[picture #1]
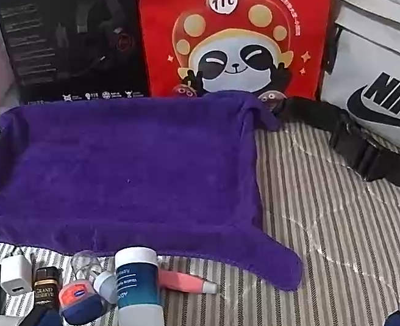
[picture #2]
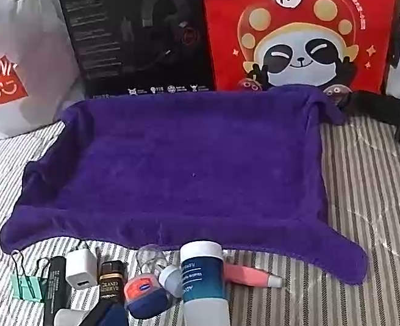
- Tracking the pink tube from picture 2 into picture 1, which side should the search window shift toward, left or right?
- left
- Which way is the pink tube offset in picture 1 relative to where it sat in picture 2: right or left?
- left
